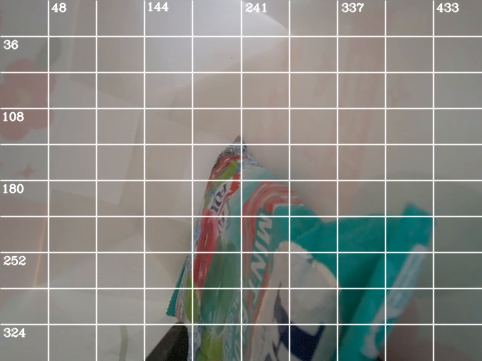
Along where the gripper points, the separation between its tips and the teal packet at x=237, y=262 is 0.7 in.
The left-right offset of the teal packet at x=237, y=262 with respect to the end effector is 0.3 in to the left.
